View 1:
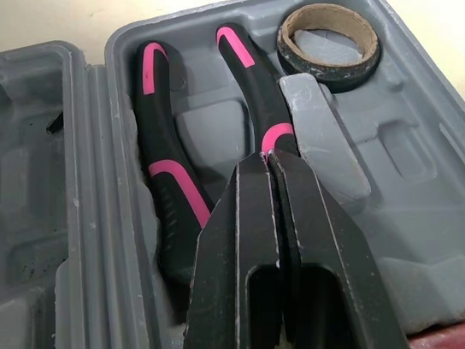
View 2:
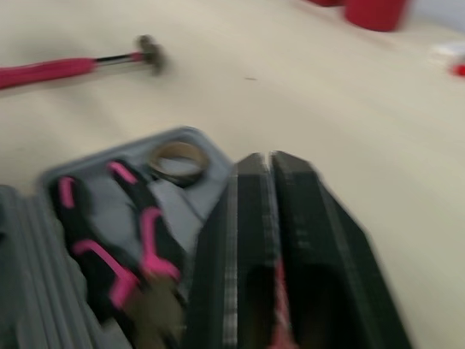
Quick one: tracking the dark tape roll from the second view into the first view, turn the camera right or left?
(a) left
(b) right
(b)
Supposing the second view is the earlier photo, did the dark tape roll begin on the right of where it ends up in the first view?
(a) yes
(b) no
(b)
